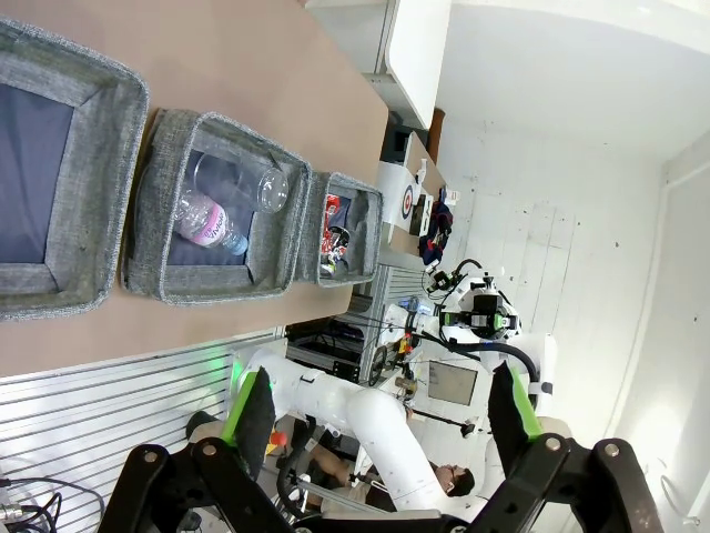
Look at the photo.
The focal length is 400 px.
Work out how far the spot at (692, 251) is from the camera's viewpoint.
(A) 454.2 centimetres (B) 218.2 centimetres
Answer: B
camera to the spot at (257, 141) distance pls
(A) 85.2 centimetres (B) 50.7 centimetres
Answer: B
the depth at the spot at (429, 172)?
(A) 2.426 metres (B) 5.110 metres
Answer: A
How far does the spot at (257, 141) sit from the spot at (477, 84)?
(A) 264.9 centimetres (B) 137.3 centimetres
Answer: A
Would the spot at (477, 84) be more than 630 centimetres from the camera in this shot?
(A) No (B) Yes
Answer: A
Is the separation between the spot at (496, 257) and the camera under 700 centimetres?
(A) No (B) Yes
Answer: B
